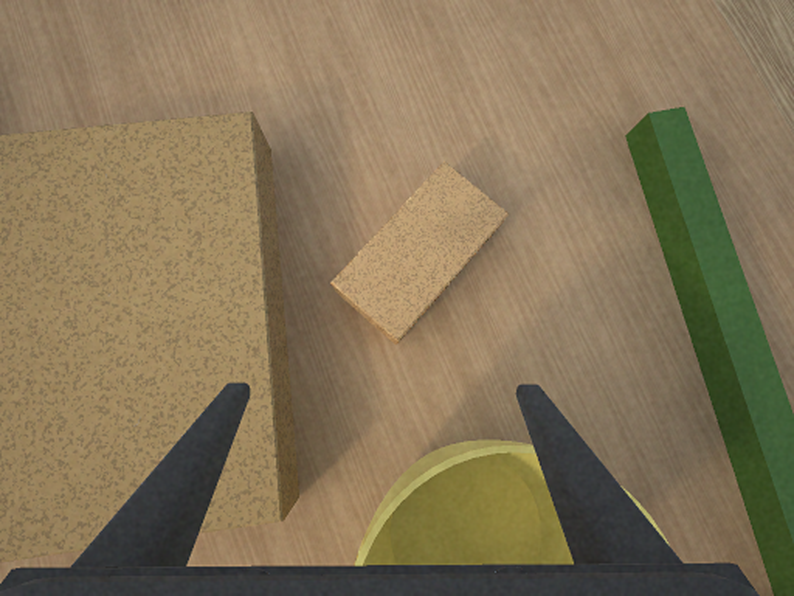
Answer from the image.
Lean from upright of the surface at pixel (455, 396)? about 90°
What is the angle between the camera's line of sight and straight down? about 10°
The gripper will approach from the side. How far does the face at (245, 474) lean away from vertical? about 90°
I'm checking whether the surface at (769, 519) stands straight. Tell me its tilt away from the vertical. about 0°
